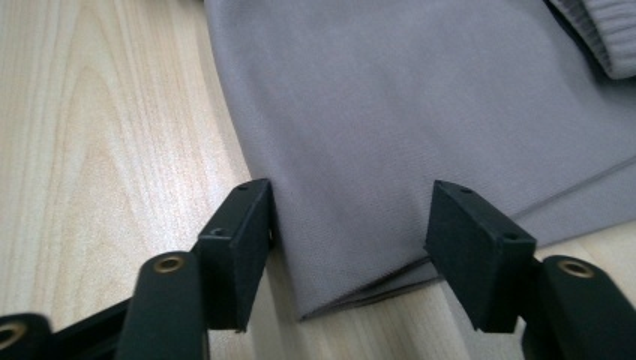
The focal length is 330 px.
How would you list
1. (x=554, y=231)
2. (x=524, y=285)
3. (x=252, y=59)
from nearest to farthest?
(x=524, y=285), (x=554, y=231), (x=252, y=59)

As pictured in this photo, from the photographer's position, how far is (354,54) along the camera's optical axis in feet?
0.415

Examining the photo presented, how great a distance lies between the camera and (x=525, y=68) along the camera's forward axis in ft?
0.423

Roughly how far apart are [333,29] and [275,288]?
0.103 meters

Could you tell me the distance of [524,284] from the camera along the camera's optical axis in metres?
0.064

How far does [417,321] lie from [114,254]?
0.321 ft

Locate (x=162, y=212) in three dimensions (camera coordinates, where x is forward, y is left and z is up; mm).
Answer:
(111, 53, -11)

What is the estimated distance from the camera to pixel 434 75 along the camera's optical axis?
4.88 inches

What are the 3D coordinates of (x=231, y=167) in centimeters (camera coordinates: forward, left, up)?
(11.8, 3.1, 0.5)

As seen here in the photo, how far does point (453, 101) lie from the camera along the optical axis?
118mm

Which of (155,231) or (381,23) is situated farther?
(381,23)

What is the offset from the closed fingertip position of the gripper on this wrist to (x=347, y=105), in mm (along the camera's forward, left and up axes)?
(2, -2, 32)

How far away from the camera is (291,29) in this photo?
0.132 m

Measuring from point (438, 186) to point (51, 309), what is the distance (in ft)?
0.384

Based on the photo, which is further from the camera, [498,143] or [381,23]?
[381,23]

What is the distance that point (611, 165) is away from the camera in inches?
4.18

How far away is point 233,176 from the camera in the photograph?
11.6 cm

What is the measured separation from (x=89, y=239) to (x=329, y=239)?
0.260 feet

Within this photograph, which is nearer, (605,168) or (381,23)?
(605,168)

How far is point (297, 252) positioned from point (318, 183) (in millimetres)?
22

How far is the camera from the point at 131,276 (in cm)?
10.1

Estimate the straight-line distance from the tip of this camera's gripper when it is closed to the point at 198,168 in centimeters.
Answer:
5.4

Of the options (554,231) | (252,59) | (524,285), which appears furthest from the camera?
(252,59)

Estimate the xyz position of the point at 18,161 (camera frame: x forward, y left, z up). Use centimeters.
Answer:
(11.7, 10.8, 0.7)

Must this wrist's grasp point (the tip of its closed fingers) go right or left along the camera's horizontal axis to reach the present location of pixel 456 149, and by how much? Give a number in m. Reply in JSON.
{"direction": "right", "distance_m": 0.037}

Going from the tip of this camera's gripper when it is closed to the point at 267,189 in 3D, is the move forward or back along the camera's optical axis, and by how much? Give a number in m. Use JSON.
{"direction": "back", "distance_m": 0.021}

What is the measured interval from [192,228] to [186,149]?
0.104 ft
